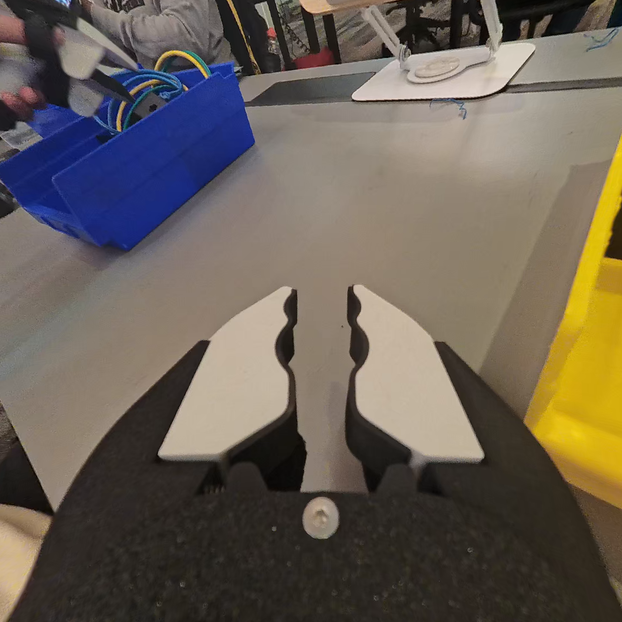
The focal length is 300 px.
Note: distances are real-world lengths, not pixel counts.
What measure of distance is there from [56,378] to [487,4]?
59.6cm

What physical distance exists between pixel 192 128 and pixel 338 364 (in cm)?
37.5

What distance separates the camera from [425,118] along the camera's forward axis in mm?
375

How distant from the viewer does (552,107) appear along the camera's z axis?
12.13 inches

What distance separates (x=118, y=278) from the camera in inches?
13.91

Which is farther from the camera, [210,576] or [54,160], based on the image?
[54,160]

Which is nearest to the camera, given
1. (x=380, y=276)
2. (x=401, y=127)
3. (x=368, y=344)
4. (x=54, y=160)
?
(x=368, y=344)

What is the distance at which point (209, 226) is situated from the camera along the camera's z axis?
364mm

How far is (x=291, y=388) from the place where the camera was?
0.255 ft

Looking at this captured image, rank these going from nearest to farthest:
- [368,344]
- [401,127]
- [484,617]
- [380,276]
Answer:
[484,617], [368,344], [380,276], [401,127]

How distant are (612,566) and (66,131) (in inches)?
27.13

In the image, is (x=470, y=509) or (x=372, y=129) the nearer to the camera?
(x=470, y=509)

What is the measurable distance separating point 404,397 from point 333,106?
0.547 meters

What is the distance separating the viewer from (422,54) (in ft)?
1.636

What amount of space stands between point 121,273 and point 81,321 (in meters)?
0.069

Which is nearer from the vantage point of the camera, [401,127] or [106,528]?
[106,528]

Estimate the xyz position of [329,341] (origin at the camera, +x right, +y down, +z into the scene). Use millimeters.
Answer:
(14, 22, 214)

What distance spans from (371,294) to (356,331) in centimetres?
2.2

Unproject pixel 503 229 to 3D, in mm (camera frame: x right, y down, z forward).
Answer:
(152, -64, 227)

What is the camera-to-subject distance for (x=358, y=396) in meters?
0.075

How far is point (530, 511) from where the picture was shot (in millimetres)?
52

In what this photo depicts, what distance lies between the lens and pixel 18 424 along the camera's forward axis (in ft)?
0.846

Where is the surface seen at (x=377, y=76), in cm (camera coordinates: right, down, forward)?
(11.5, -39.9, 50.4)
